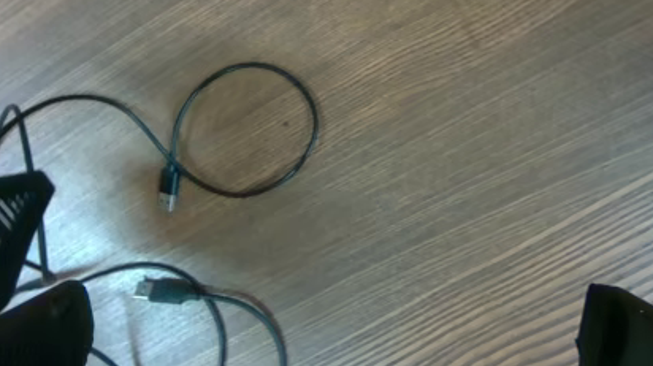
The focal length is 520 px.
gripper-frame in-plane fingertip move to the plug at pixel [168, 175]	13.0cm to the left; 11.9cm down
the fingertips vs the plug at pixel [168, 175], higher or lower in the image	lower
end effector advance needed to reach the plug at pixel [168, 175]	25.0cm
